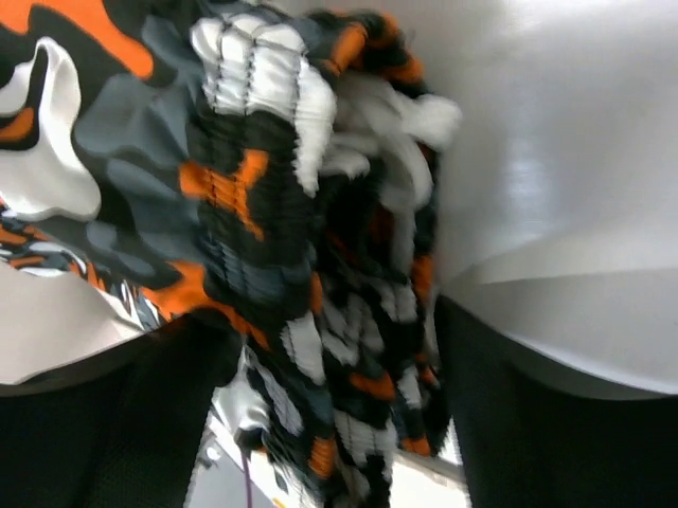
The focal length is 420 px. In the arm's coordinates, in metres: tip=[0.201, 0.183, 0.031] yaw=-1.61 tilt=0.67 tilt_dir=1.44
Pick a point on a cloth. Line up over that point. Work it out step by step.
Cloth: at (213, 169)
Going straight down, the gripper lands at: (367, 269)
Error right in the image ≈ -0.003 m
Error up in the image ≈ 0.073 m
Image right, in the arm's axes = (cos(yaw), sin(yaw)) = (cos(-1.61), sin(-1.61)) = (-0.039, -0.999)
Image up, in the arm's axes = (-sin(yaw), cos(yaw)) = (0.999, -0.039)
Move = error right × image right + error up × image up = -0.003 × (-0.039, -0.999) + 0.073 × (0.999, -0.039) = (0.073, 0.000) m
Goal = tip + move = (0.201, 0.183) + (0.073, 0.000) = (0.274, 0.183) m
Distance to move = √(0.073² + 0.000²) = 0.073 m
Lined up before moving (within 0.02 m)? 0.073 ≥ 0.02, so no
